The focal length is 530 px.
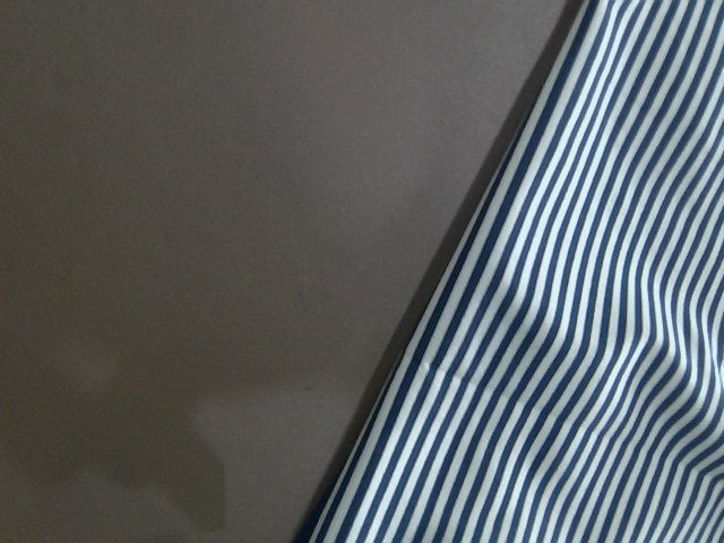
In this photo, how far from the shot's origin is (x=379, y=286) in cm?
16.4

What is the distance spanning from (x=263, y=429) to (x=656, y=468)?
5.70 inches

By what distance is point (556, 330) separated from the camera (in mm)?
171

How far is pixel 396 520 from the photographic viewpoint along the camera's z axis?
16.5 centimetres

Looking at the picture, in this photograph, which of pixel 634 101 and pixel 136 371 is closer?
pixel 136 371

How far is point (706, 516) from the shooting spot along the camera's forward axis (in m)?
0.200

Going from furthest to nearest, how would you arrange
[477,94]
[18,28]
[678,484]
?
[678,484]
[477,94]
[18,28]

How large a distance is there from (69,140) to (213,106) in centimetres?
3.9

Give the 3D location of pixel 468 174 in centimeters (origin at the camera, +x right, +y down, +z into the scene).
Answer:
(3.4, -3.2, 16.8)

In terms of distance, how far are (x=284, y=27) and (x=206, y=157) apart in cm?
4.4

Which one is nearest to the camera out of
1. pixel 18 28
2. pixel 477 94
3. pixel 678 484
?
pixel 18 28

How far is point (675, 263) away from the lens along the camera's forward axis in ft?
0.620

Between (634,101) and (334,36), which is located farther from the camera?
(634,101)

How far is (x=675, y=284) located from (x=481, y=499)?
10.3 centimetres

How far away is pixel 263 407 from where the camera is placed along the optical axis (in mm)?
158

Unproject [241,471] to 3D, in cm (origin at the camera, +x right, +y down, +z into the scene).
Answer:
(-3.6, 5.9, 15.8)

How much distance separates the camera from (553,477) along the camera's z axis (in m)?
0.181

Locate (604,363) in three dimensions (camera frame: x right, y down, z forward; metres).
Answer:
(0.082, 0.030, 0.178)

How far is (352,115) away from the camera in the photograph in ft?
0.517

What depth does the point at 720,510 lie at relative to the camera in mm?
201

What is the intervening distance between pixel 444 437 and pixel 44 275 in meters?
0.126
